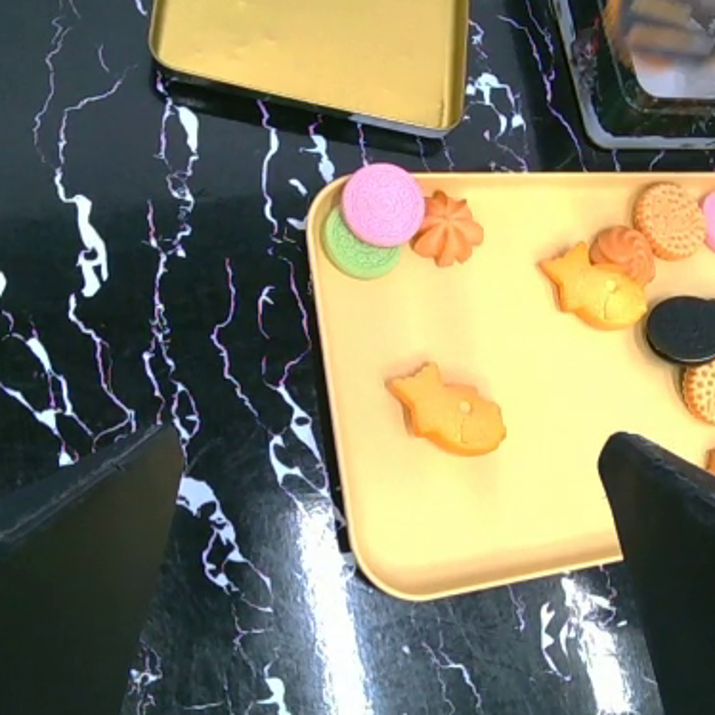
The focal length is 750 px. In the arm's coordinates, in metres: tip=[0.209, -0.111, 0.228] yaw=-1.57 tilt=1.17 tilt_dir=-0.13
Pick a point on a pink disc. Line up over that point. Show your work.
Pink disc: at (385, 201)
Where the gripper would land: (259, 520)
Error right in the image ≈ 0.052 m
Error up in the image ≈ 0.163 m
Image right, in the arm's axes = (cos(yaw), sin(yaw)) = (cos(-1.57), sin(-1.57)) = (0.001, -1.000)
Image up, in the arm's axes = (-sin(yaw), cos(yaw)) = (1.000, 0.001)
Move = error right * image right + error up * image up = 0.052 * (0.001, -1.000) + 0.163 * (1.000, 0.001) = (0.163, -0.052) m
Goal = tip + move = (0.209, -0.111) + (0.163, -0.052) = (0.372, -0.163) m
Distance to move = sqrt(0.163^2 + (-0.052)^2) = 0.171 m
Lined up before the move (within 0.02 m)? 0.171 >= 0.02, so no
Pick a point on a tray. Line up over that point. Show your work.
Tray: at (444, 522)
Where the gripper would land: (259, 520)
Error right in the image ≈ 0.092 m
Error up in the image ≈ 0.001 m
Image right, in the arm's axes = (cos(yaw), sin(yaw)) = (cos(-1.57), sin(-1.57)) = (0.001, -1.000)
Image up, in the arm's axes = (-sin(yaw), cos(yaw)) = (1.000, 0.001)
Move = error right * image right + error up * image up = 0.092 * (0.001, -1.000) + 0.001 * (1.000, 0.001) = (0.001, -0.092) m
Goal = tip + move = (0.209, -0.111) + (0.001, -0.092) = (0.210, -0.203) m
Distance to move = sqrt(0.001^2 + (-0.092)^2) = 0.092 m
Lined up before the move (within 0.02 m)? 0.092 >= 0.02, so no
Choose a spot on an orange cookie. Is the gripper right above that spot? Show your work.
Orange cookie: at (670, 216)
Where the gripper would land: (259, 520)
Error right in the image ≈ 0.234 m
Error up in the image ≈ 0.187 m
Image right, in the arm's axes = (cos(yaw), sin(yaw)) = (cos(-1.57), sin(-1.57)) = (0.001, -1.000)
Image up, in the arm's axes = (-sin(yaw), cos(yaw)) = (1.000, 0.001)
Move = error right * image right + error up * image up = 0.234 * (0.001, -1.000) + 0.187 * (1.000, 0.001) = (0.187, -0.234) m
Goal = tip + move = (0.209, -0.111) + (0.187, -0.234) = (0.396, -0.345) m
Distance to move = sqrt(0.187^2 + (-0.234)^2) = 0.300 m
Lined up (within 0.02 m)? 0.300 >= 0.02, so no
